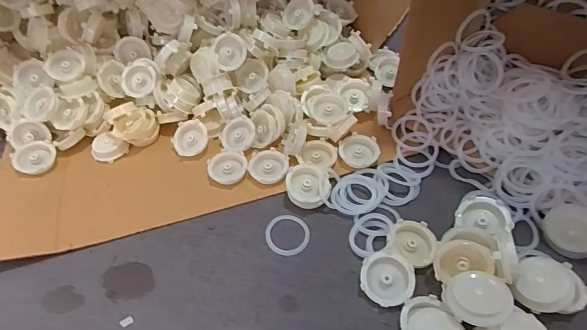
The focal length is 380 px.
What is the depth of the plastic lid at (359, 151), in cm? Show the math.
Opposite edges: (338, 151), (380, 151)
True size ≈ 6.4 cm
Size in the image = 380 - 338 = 42 px
Distance from the camera = focal length * true size / size in the image = 380 * 6.4 / 42 = 57.9 cm
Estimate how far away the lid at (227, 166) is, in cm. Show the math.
Opposite edges: (207, 168), (247, 168)
True size ≈ 6.0 cm
Size in the image = 247 - 207 = 40 px
Distance from the camera = focal length * true size / size in the image = 380 * 6.0 / 40 = 57.0 cm
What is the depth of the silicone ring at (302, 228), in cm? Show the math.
Opposite edges: (264, 235), (310, 235)
True size ≈ 6.0 cm
Size in the image = 310 - 264 = 46 px
Distance from the camera = focal length * true size / size in the image = 380 * 6.0 / 46 = 49.6 cm
